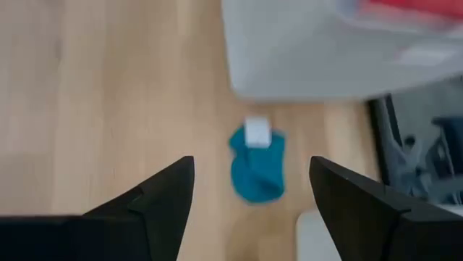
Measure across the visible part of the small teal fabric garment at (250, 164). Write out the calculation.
Physical span: about 7.6 cm
Edges: (231, 164), (282, 164)
Span in pixels = 282 - 231 = 51 px
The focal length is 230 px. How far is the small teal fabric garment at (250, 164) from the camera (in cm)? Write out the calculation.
Depth = focal length * physical span / span in pixels = 230 * 7.6 / 51 = 34.3 cm
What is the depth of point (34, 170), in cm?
26.0
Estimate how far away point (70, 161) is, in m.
0.27
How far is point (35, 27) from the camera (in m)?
0.29
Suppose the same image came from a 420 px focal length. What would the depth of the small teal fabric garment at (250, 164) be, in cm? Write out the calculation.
Depth = focal length * physical span / span in pixels = 420 * 7.6 / 51 = 62.6 cm
